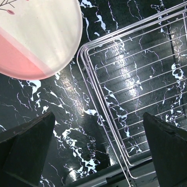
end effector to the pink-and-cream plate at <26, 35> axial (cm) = 18.2
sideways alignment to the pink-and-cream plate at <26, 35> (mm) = 137 to the left
